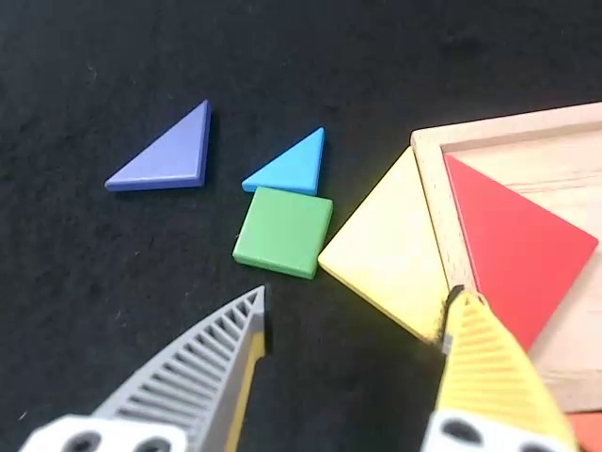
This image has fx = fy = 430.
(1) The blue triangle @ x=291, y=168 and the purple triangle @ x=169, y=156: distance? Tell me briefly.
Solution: Roughly 58 millimetres.
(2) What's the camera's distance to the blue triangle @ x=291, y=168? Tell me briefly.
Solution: Its depth is about 192 millimetres.
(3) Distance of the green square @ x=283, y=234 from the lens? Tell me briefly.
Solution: 177 millimetres from the camera.
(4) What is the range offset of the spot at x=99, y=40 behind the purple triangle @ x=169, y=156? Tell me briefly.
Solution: Approximately 43 millimetres.
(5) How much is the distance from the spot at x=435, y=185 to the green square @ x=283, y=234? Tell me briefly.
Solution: Around 67 millimetres.
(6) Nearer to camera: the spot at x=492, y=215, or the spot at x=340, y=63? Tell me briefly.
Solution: The spot at x=492, y=215, I think.
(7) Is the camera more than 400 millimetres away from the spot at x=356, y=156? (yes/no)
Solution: no
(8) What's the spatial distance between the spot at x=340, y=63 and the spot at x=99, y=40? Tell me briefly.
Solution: I get 139 millimetres.
